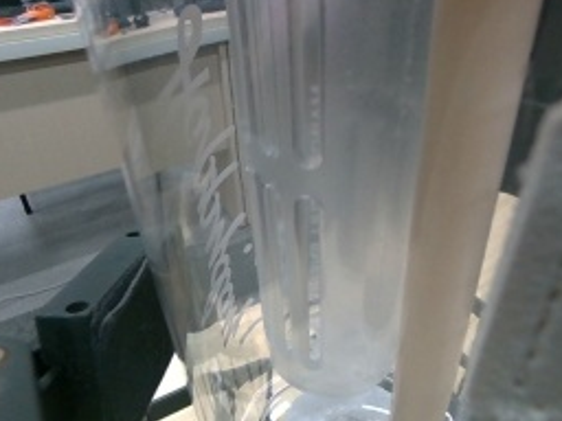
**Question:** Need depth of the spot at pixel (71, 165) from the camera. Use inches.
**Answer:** Around 57.4 in.

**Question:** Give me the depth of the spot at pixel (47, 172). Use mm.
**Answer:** Around 1432 mm.

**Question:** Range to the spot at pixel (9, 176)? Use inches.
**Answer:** Around 54.7 in.

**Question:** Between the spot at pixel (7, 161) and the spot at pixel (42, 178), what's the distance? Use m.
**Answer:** Around 0.100 m.

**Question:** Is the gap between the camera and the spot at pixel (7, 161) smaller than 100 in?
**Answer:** Yep.

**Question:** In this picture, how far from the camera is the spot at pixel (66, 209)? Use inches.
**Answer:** Around 78.2 in.

